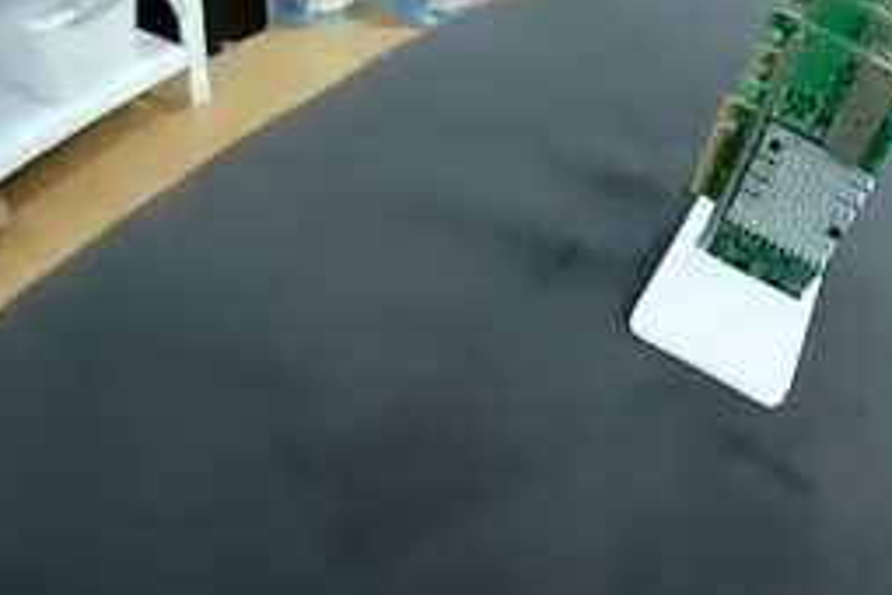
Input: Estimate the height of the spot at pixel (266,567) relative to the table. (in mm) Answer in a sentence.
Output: Its height is 0 mm.
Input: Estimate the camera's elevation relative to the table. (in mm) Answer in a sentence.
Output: It's 235 mm up.
